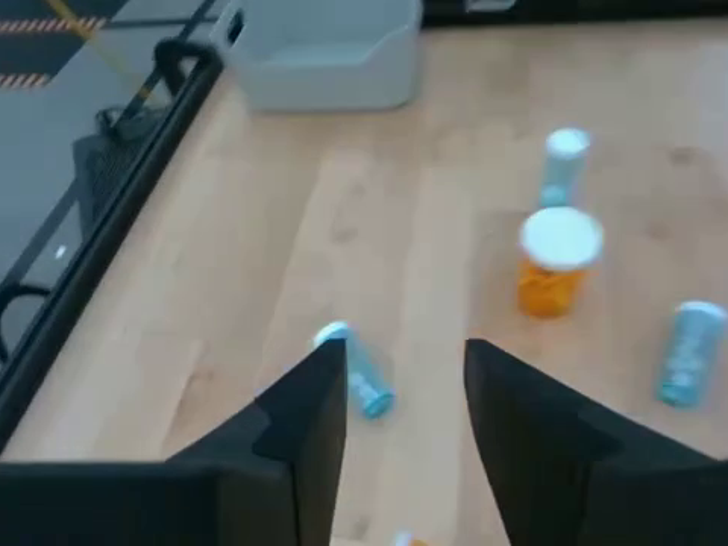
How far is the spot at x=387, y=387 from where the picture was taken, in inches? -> 12 in
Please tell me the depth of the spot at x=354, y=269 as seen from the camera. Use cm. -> 38 cm
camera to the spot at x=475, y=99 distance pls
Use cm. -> 48 cm
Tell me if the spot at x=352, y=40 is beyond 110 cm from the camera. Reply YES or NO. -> NO
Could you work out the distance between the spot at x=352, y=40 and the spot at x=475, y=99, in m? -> 0.18 m
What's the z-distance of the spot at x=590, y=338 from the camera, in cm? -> 32 cm
